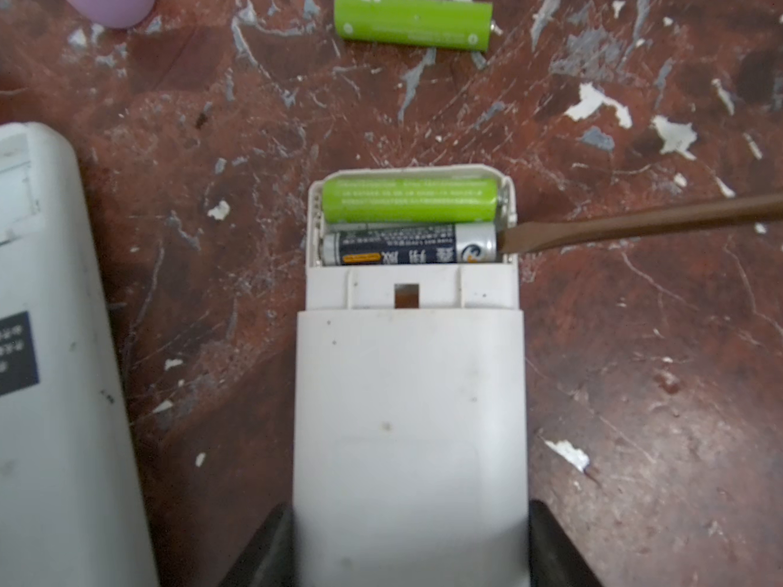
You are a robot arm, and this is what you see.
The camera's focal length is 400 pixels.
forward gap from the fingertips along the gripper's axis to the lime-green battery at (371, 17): 0.067 m
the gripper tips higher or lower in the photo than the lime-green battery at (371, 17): lower
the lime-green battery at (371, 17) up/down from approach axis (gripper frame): 0.104 m up
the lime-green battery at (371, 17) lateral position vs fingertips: 0.010 m left
